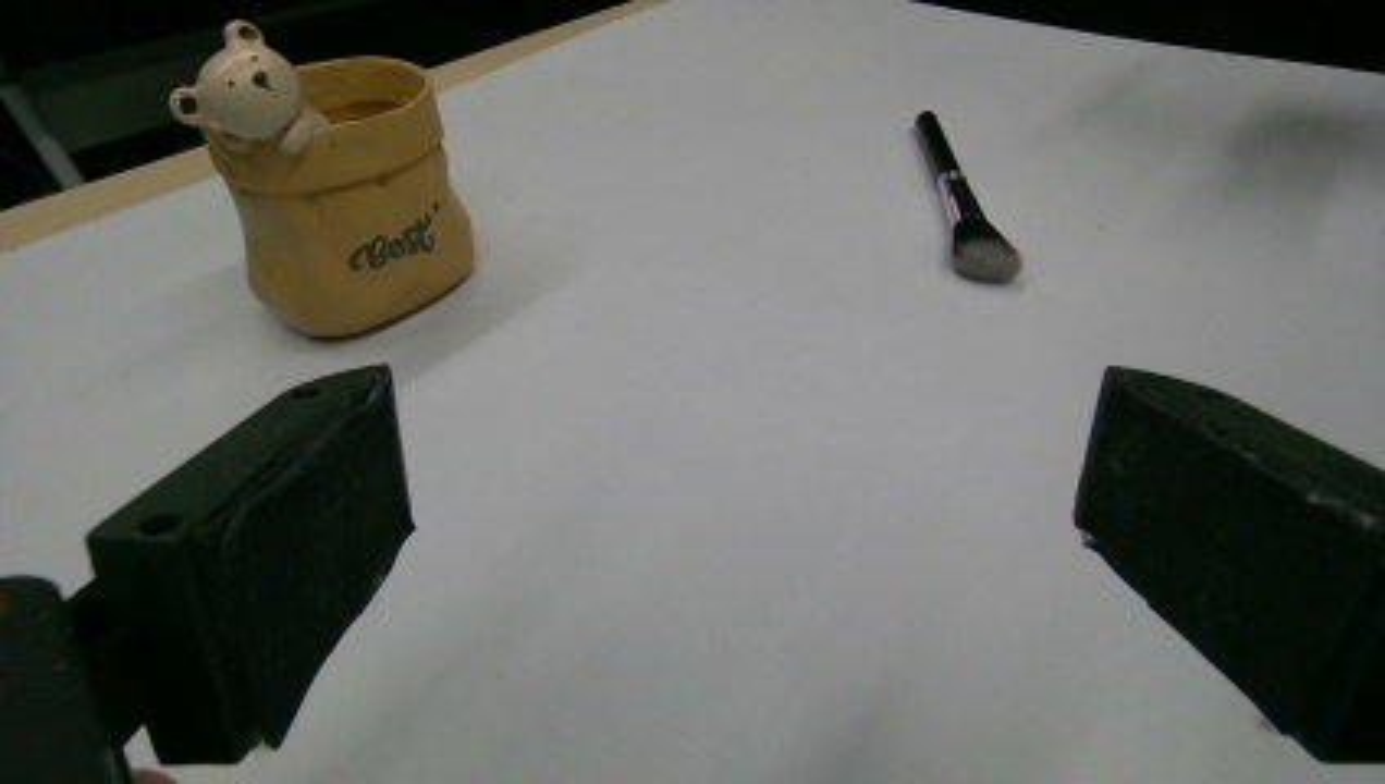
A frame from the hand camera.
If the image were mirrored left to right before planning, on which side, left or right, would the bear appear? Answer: right
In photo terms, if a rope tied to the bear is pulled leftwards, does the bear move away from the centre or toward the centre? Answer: away from the centre
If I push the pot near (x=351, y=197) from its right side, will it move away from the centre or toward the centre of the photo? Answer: away from the centre
